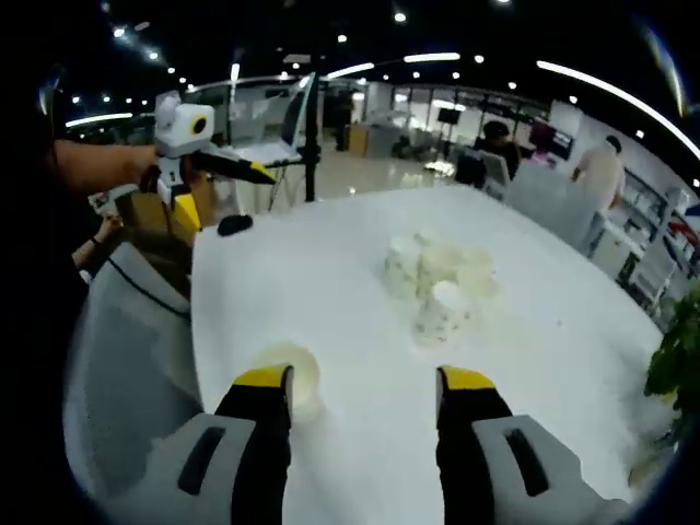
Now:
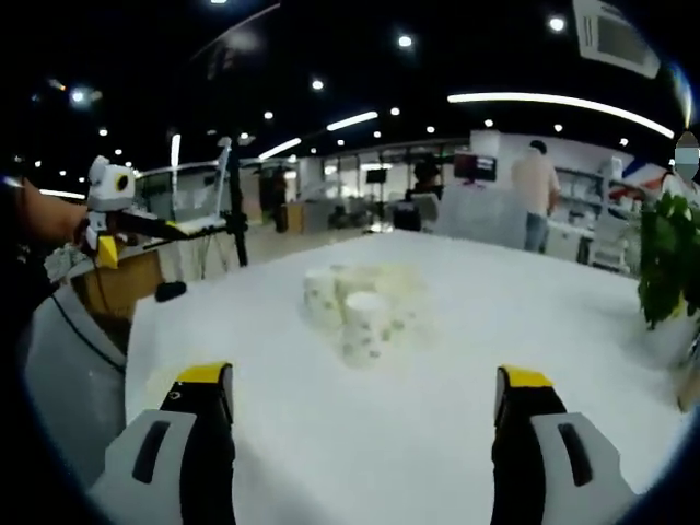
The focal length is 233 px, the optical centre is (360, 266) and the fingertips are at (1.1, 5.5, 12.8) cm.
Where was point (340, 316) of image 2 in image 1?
[417, 292]
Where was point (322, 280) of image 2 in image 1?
[406, 255]
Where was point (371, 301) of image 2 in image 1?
[454, 297]
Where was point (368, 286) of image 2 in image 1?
[451, 273]
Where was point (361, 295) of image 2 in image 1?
[445, 286]
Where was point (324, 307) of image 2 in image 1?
[403, 279]
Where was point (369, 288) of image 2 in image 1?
[452, 276]
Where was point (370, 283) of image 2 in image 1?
[453, 271]
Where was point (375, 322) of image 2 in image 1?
[453, 316]
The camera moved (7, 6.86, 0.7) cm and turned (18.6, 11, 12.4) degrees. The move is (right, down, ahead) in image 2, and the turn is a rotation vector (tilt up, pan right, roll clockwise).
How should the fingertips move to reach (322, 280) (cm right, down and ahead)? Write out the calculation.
Same point in image 1: (406, 255)
Lens distortion: small
With the camera's turn undone = (406, 255) rotated by (-18.6, -11, -12.4) degrees = (366, 326)
Disparity in y = 326 − 280 = 46 px
Pixels from centre = 326 − 266 = 60 px
Depth = (focal length × move down − pixels from centre × move ahead) ÷ disparity = (233 × 6.86 − 60 × 0.7) ÷ 46 = (1598.38 − 42) ÷ 46 = 1556.38 ÷ 46 = 33.8 cm
Right of the camera = (x − centre x) × depth ÷ focal length = (322 − 360) × 33.8 ÷ 233 = -5.5 cm
Down from the camera = (y − centre y) × depth ÷ focal length = (280 − 266) × 33.8 ÷ 233 = 2.0 cm
From the fingertips = (right, down, depth) − fingertips = (-5.5, 2.0, 33.8) − (1.1, 5.5, 12.8) = (-6.6, -3.5, 21.0) cm
Between the fingers? no
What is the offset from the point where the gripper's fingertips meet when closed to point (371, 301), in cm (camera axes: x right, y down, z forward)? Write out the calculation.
Same point in image 1: (454, 297)
Lens distortion: small
With the camera's turn undone = (454, 297) rotated by (-18.6, -11, -12.4) degrees = (424, 358)
Disparity in y = 358 − 301 = 57 px
Pixels from centre = 358 − 266 = 92 px
Depth = (focal length × move down − pixels from centre × move ahead) ÷ disparity = (233 × 6.86 − 92 × 0.7) ÷ 57 = (1598.38 − 64.4) ÷ 57 = 1533.98 ÷ 57 = 26.9 cm
Right of the camera = (x − centre x) × depth ÷ focal length = (371 − 360) × 26.9 ÷ 233 = 1.3 cm
Down from the camera = (y − centre y) × depth ÷ focal length = (301 − 266) × 26.9 ÷ 233 = 4.0 cm
From the fingertips = (right, down, depth) − fingertips = (1.3, 4.0, 26.9) − (1.1, 5.5, 12.8) = (0.2, -1.5, 14.1) cm
Between the fingers? no
